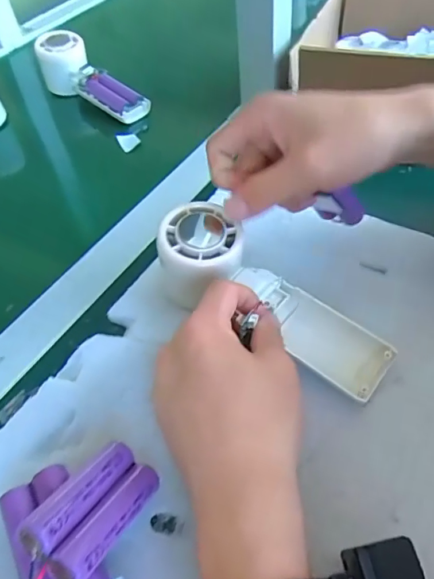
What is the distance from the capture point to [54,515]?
0.201 metres

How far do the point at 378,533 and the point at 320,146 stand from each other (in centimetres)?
20.0

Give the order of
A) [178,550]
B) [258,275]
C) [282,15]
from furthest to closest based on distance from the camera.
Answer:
[282,15], [258,275], [178,550]

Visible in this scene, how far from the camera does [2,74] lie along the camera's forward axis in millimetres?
695

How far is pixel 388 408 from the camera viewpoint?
0.264 m

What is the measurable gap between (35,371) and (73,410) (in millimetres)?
52

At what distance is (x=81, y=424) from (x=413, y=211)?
0.280 meters

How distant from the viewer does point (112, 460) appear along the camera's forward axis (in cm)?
23.4

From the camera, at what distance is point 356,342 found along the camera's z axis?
288mm

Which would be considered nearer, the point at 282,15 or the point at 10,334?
the point at 10,334

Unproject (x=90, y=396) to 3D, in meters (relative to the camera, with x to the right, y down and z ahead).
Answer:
(-0.079, 0.067, 0.286)

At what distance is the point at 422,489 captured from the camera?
236 mm

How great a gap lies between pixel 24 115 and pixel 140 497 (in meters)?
0.706

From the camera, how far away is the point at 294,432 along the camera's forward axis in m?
0.200

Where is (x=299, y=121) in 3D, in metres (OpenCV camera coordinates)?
(0.045, -0.091, 0.250)

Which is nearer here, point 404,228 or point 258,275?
point 258,275

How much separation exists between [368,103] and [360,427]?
18.2 centimetres

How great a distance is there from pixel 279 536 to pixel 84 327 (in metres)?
0.209

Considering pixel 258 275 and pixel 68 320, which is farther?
pixel 68 320

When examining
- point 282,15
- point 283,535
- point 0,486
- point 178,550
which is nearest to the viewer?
point 283,535

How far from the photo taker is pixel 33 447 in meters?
0.270

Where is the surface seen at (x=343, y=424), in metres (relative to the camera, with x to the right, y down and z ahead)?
(0.072, 0.076, 0.260)

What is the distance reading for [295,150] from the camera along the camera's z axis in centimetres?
24.9
